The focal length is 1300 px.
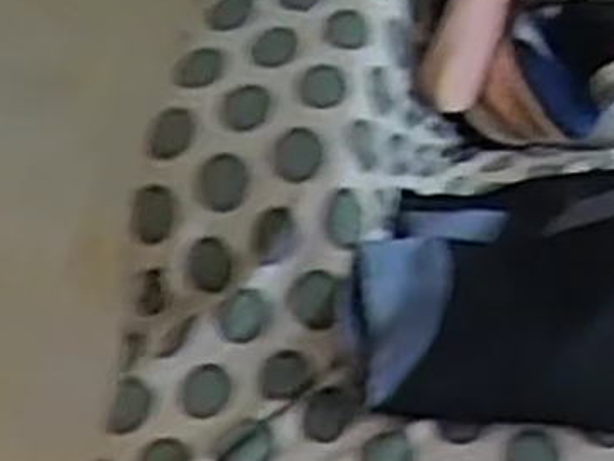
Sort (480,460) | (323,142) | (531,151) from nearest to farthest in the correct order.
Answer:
(480,460) < (323,142) < (531,151)

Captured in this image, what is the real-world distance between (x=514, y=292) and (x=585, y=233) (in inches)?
3.07

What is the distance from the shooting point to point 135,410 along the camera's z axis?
1091 mm

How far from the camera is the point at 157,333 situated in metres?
1.116

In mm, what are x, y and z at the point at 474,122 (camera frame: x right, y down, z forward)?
(158, -102, 1215)

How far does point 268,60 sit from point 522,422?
0.373 metres

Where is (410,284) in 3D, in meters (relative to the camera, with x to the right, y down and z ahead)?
(0.085, 0.044, 1.071)

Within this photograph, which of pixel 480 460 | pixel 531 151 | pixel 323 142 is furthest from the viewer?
pixel 531 151

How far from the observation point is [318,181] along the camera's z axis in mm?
1067

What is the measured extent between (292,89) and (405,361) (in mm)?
250

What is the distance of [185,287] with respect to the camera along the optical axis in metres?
1.110

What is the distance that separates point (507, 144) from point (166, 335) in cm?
37.0

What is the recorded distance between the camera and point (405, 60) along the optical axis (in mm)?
1152

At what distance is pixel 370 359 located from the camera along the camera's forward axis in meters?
1.033

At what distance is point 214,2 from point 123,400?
0.348 m

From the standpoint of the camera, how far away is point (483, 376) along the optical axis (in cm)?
103.5

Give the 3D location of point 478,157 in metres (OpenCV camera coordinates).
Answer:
(0.161, -0.068, 1.217)

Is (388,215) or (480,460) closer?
(480,460)

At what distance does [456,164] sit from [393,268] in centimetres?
17.8

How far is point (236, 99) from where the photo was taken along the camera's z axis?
3.614 feet

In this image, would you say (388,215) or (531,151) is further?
(531,151)

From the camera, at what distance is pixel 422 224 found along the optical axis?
3.629 feet
